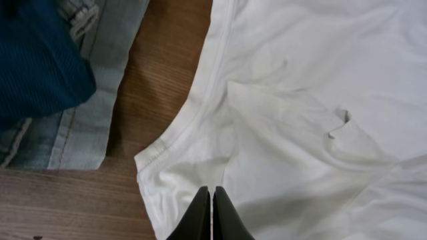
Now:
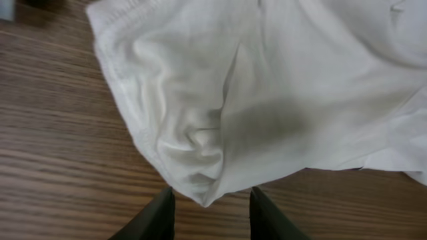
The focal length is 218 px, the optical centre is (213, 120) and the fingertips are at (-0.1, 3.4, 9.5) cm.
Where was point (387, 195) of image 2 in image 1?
out of view
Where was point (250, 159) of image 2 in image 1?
out of view
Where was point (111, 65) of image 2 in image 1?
[145, 187]
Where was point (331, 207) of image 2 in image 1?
out of view
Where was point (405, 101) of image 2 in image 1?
[354, 197]
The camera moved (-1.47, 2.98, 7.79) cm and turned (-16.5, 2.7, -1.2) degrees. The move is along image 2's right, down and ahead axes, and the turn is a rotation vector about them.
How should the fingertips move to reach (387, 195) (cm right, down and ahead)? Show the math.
Same point in image 1: out of view, so can't triangulate
Depth by eye ≈ 23.6 cm
Right of the camera ≈ 19.1 cm
Down from the camera ≈ 8.2 cm
Offset = (right, down, depth) − fingertips = (19.1, 8.2, 23.6) − (-0.1, 3.4, 9.5) = (19.2, 4.8, 14.1) cm
Is that point where the fingertips would close? no
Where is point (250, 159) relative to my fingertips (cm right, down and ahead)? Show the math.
Same point in image 1: out of view, so can't triangulate
Depth by eye ≈ 15.6 cm
Right of the camera = (x − centre x) × depth ÷ focal length = (250 − 213) × 15.6 ÷ 218 = 2.6 cm
Down from the camera = (y − centre y) × depth ÷ focal length = (159 − 120) × 15.6 ÷ 218 = 2.8 cm
Offset = (right, down, depth) − fingertips = (2.6, 2.8, 15.6) − (-0.1, 3.4, 9.5) = (2.7, -0.6, 6.1) cm
Is that point where the fingertips would close? no
